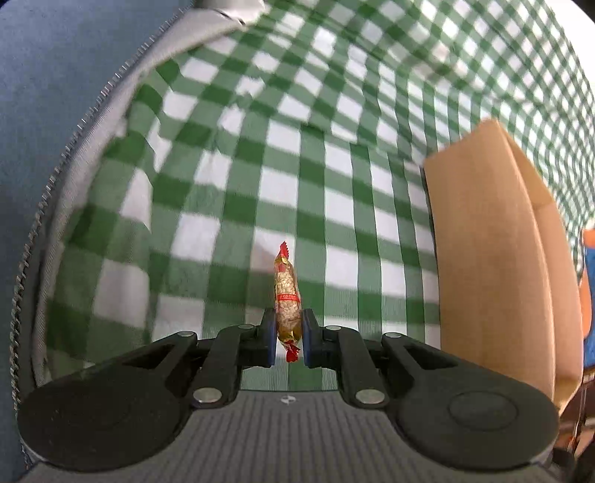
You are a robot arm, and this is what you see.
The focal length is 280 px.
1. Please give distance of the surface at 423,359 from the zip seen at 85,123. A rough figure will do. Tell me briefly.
Somewhere around 9 in.
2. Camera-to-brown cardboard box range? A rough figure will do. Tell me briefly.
Estimated at 9 in.
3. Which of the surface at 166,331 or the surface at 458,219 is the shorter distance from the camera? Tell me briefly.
Closer: the surface at 166,331
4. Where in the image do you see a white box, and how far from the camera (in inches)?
I don't see a white box.
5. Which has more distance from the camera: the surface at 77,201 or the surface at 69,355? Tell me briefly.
The surface at 77,201 is more distant.
